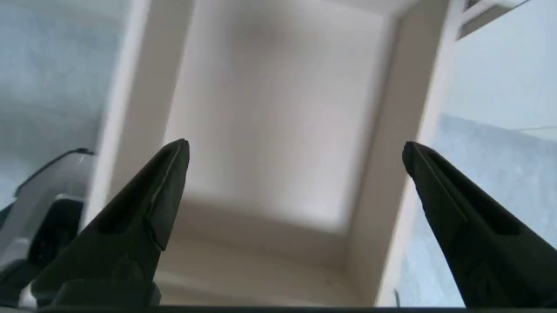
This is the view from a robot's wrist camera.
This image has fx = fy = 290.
[request] How far into the scene is pixel [371, 137], counting from the camera? Use a full sentence.
[reply] Seen from the camera, pixel [371, 137] lies at a depth of 17.9 inches.
[request] How far into the scene is pixel [343, 68], counting from the camera? Use a full sentence.
[reply] Seen from the camera, pixel [343, 68] lies at a depth of 18.0 inches.
[request] How far into the scene is pixel [235, 296], counting from the camera? Use a full sentence.
[reply] Seen from the camera, pixel [235, 296] lies at a depth of 12.7 inches.
[request] How far into the scene is pixel [331, 263], counting from the camera? Use a full sentence.
[reply] Seen from the camera, pixel [331, 263] lies at a depth of 17.7 inches.
[request] How far into the scene is pixel [231, 76], counting from the camera? Use a full sentence.
[reply] Seen from the camera, pixel [231, 76] lies at a depth of 17.9 inches.
[request] How far into the scene is pixel [342, 129], counting from the camera? Use a full sentence.
[reply] Seen from the camera, pixel [342, 129] lies at a depth of 18.5 inches.
[request] For the log: distance between pixel [235, 296] and pixel [343, 68]? Use a full sentence.
[reply] distance from pixel [235, 296] to pixel [343, 68] is roughly 14.3 inches
[request] 30 inches: is pixel [386, 183] farther than that from the camera? Write 1 for yes and 0 for no.
[reply] 0
